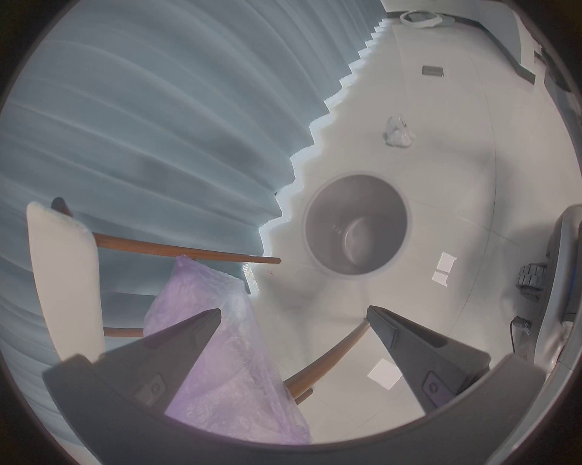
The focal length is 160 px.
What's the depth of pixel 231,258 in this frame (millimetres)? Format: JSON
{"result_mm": 486}
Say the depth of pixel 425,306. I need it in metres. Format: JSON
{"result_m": 0.338}
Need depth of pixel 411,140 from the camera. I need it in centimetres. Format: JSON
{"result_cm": 43.2}
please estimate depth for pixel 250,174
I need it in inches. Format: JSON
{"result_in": 23.9}
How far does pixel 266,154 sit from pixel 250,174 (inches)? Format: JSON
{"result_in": 4.6}
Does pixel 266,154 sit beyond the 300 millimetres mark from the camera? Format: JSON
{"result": true}
